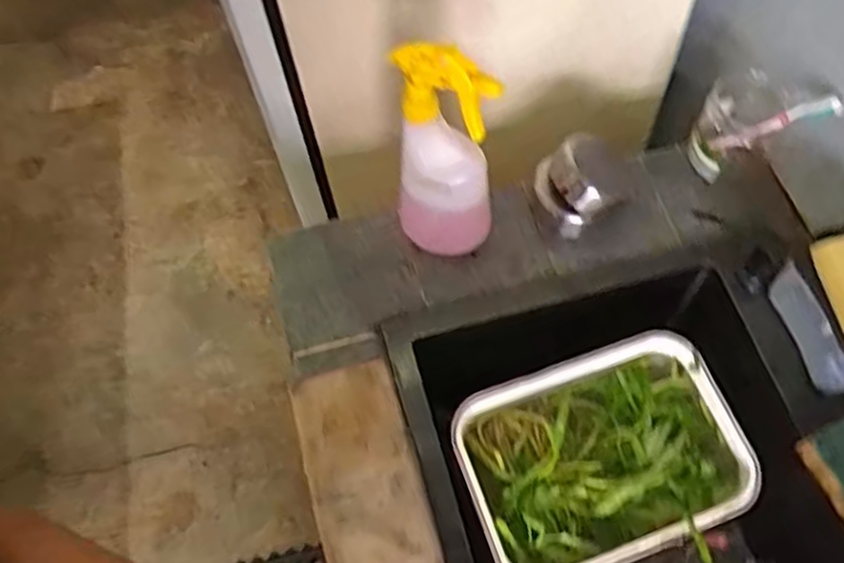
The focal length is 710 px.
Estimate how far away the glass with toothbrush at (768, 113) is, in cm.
77.8
